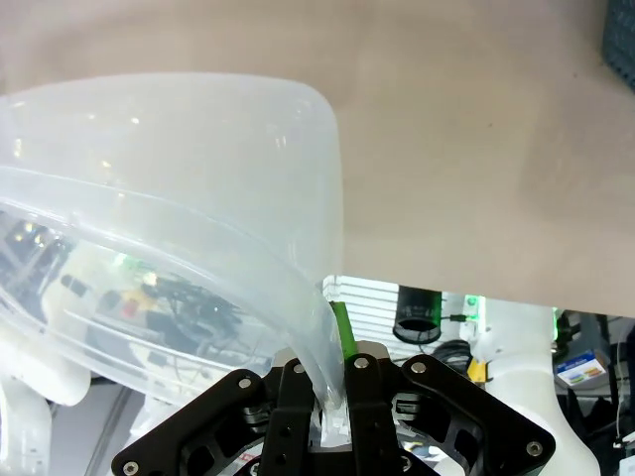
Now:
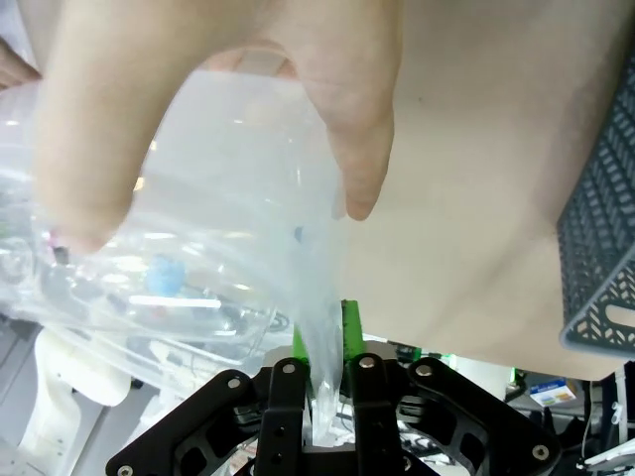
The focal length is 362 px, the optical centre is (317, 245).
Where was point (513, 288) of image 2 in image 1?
[564, 163]
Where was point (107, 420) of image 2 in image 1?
[110, 442]
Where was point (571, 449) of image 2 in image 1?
[601, 430]
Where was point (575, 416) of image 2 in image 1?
[601, 397]
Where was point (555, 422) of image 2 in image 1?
[580, 405]
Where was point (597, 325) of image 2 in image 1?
out of view
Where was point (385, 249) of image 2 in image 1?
[379, 116]
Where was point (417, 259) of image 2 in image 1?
[426, 125]
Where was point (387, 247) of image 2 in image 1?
[381, 111]
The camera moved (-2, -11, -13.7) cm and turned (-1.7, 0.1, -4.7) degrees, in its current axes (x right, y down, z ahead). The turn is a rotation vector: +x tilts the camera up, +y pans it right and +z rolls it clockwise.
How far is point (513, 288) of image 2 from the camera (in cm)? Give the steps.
Same point in image 1: (564, 163)
Lens distortion: too large to triangulate
Depth by eye ~ 38.3 cm
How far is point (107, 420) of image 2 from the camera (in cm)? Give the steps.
Same point in image 1: (110, 442)
Lens distortion: too large to triangulate
Depth by eye ~ 262.1 cm
